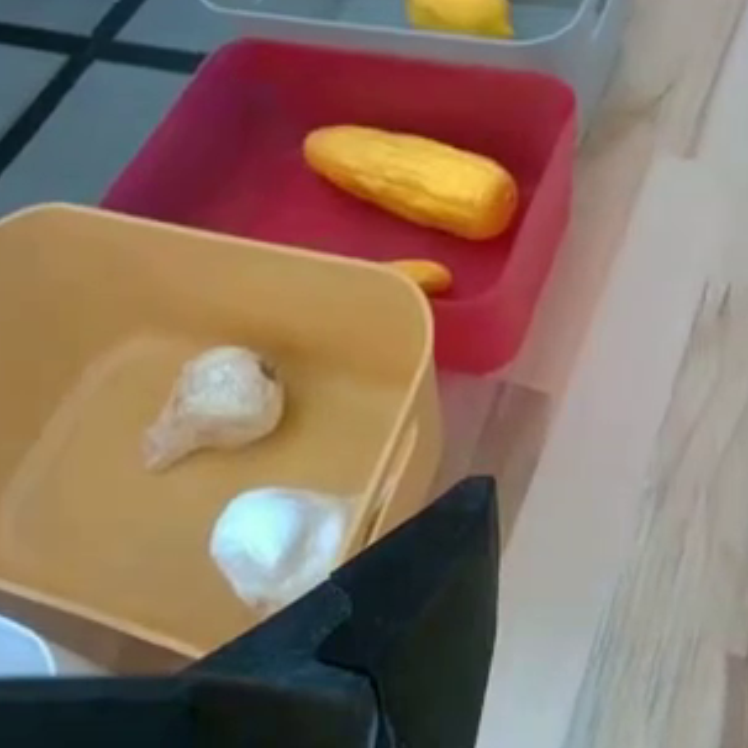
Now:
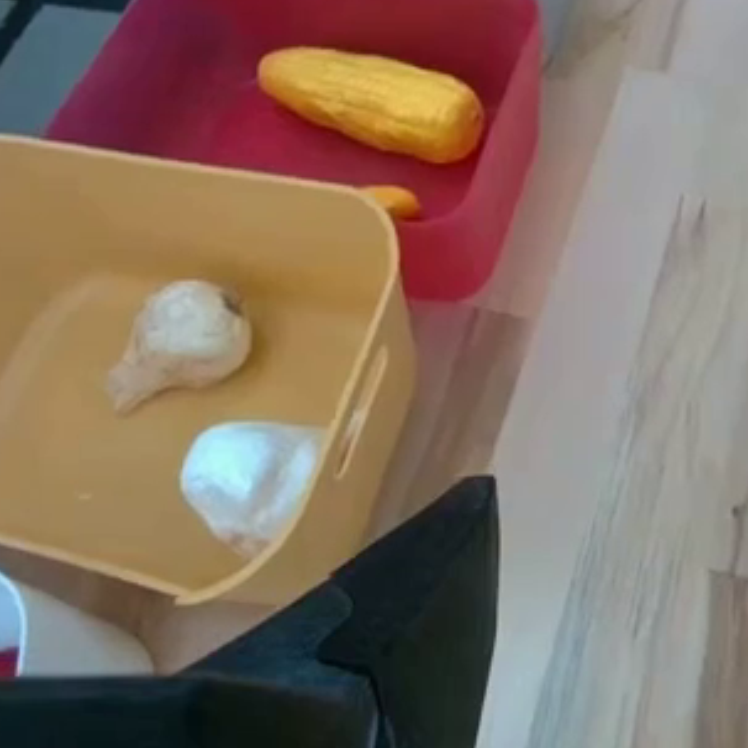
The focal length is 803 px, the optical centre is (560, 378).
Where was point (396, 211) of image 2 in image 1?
[430, 285]
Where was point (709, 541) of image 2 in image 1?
[727, 625]
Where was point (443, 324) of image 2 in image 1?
[469, 395]
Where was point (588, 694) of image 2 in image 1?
out of view
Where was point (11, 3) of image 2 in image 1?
[63, 58]
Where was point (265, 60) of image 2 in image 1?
[311, 137]
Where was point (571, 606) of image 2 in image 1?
[588, 684]
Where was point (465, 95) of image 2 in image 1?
[501, 177]
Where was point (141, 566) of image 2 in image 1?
[165, 626]
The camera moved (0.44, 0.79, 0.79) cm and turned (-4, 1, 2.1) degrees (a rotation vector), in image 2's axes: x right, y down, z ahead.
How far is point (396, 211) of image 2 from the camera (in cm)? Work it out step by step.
In image 1: (430, 285)
Lens distortion: small
Without the rotation = (430, 285) rotated by (4, -1, -2.1) degrees = (410, 232)
Parallax in y = 232 − 211 = 21 px
Pixels from centre = 232 − 378 = -146 px
Depth = (focal length × move down − pixels from centre × move ahead) ÷ parallax = (803 × 0.79 − (-146) × 0.79) ÷ 21 = (634.37 − (-115.34)) ÷ 21 = 749.71 ÷ 21 = 35.7 cm
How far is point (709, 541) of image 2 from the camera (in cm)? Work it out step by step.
In image 1: (727, 625)
Lens distortion: small
Without the rotation = (727, 625) rotated by (4, -1, -2.1) degrees = (717, 558)
Parallax in y = 558 − 541 = 17 px
Pixels from centre = 558 − 378 = 180 px
Depth = (focal length × move down − pixels from centre × move ahead) ÷ parallax = (803 × 0.79 − 180 × 0.79) ÷ 17 = (634.37 − 142.2) ÷ 17 = 492.17 ÷ 17 = 29.0 cm
